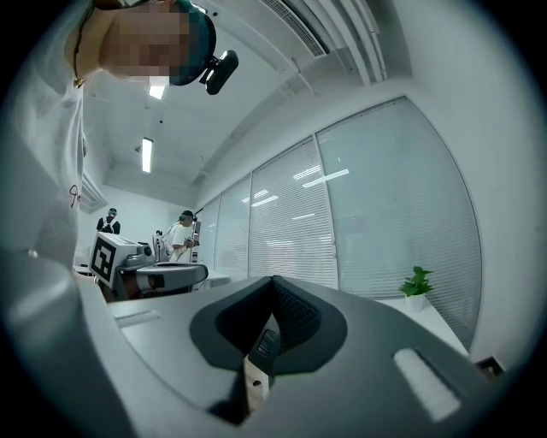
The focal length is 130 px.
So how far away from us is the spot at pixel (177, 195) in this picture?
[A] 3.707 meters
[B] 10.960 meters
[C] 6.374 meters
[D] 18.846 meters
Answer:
A
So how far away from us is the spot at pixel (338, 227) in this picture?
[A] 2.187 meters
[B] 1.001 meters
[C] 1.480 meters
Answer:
B
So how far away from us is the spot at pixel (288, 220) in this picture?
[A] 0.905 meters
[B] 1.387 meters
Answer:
B
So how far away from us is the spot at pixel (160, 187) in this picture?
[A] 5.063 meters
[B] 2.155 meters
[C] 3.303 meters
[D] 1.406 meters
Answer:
C
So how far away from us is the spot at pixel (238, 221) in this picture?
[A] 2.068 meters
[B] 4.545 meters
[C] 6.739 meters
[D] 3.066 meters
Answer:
A
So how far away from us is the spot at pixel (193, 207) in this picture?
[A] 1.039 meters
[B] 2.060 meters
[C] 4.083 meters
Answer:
C
